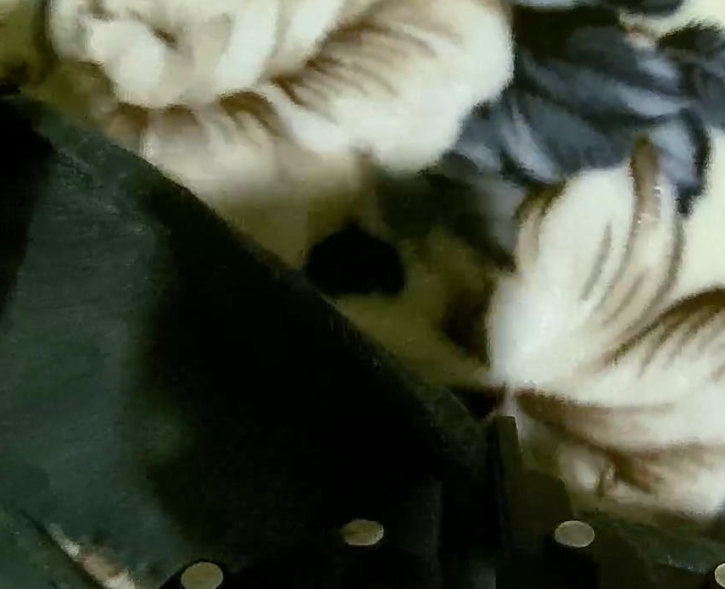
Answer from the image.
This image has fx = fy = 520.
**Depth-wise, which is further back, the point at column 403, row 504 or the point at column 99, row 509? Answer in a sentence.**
The point at column 99, row 509 sits farther back.

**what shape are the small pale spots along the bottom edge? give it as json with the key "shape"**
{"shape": "oval"}

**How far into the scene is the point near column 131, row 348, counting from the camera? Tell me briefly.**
0.116 metres from the camera.

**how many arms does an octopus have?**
eight arms

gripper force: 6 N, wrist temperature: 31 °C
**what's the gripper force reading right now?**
the gripper force is 6 N.

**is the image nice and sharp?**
no, it's rather soft and blurry.

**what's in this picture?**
a close-up of dark fabric lying on a plush-looking surface with a big floral pattern, with dark gripper parts along the bottom edge.

